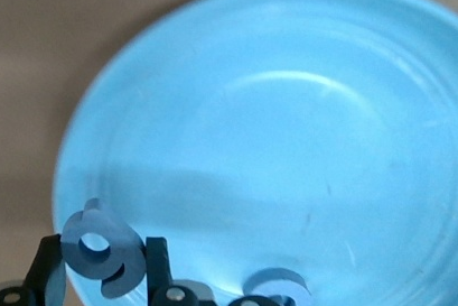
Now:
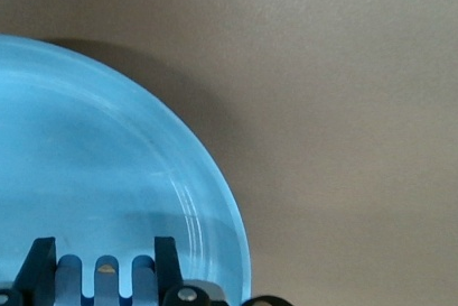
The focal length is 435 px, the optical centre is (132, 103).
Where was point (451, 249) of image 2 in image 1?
out of view
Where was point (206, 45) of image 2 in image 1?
out of view
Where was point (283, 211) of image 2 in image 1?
out of view
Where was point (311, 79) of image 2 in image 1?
out of view
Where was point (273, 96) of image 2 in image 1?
out of view
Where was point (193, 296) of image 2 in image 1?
on the gripper
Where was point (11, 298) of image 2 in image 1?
on the gripper
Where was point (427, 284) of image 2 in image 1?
out of view
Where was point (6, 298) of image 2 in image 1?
on the gripper
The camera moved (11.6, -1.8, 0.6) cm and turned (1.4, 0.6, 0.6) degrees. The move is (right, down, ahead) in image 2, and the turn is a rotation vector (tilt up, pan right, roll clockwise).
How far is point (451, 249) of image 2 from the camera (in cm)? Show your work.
In image 1: out of view, so can't triangulate
Depth: about 18.0 cm
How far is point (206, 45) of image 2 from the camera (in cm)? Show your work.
In image 1: out of view, so can't triangulate
Depth: about 16.7 cm
